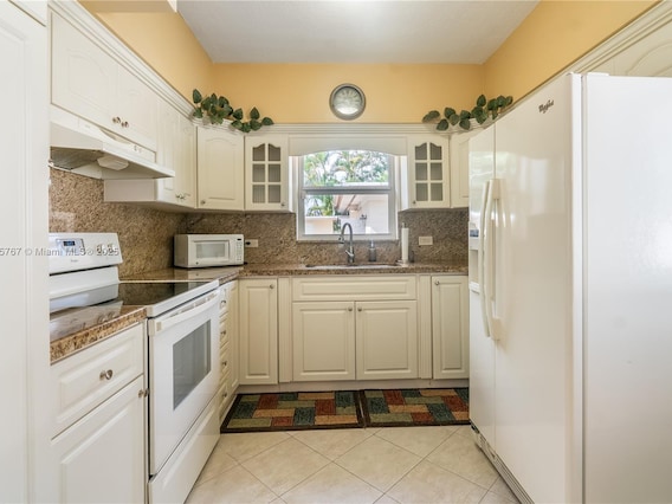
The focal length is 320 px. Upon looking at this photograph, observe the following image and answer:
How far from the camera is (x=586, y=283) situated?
103 cm

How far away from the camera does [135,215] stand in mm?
2153

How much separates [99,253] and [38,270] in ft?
3.50

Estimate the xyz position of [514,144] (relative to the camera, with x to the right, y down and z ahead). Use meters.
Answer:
(0.75, -0.45, 1.31)

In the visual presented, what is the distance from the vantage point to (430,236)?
9.60 ft

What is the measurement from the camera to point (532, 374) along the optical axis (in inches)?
48.1

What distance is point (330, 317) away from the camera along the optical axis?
7.72 feet

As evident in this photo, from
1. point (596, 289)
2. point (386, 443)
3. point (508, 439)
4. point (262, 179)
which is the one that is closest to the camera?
point (596, 289)

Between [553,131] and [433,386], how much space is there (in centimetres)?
198

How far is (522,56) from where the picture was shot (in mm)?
2291

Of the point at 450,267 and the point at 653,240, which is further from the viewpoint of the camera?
the point at 450,267

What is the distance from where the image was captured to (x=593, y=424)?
1.05m

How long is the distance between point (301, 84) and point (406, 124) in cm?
99

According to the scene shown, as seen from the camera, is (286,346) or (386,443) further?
(286,346)

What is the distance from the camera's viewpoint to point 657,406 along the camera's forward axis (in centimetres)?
106

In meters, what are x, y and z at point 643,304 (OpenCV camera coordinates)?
(1.05, 0.18, 1.05)

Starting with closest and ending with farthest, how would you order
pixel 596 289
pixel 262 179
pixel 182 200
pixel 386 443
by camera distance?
pixel 596 289, pixel 386 443, pixel 182 200, pixel 262 179

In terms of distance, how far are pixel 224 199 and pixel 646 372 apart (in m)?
2.61

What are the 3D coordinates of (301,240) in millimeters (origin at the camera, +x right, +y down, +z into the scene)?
(-321, -104, 2933)

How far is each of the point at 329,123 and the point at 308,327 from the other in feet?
5.63

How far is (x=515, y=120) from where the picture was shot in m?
1.30

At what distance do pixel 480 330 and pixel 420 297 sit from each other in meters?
0.72

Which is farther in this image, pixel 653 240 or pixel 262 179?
pixel 262 179
